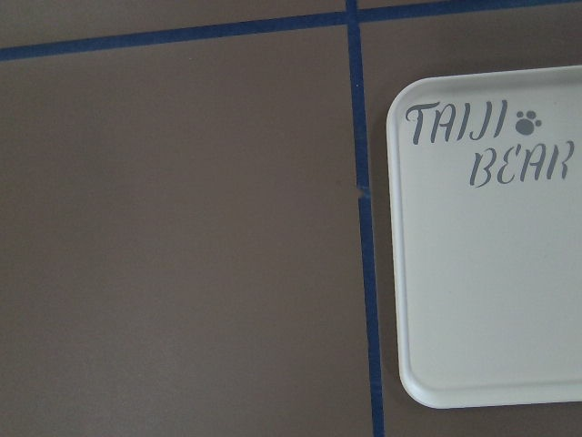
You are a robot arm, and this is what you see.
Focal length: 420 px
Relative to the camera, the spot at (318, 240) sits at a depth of 351 millimetres.
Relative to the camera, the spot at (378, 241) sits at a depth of 348 millimetres.
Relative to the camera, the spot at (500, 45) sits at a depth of 323 millimetres.
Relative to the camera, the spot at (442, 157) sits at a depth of 335 millimetres.
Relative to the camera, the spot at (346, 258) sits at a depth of 352 millimetres.
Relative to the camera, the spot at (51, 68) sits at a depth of 345 millimetres.
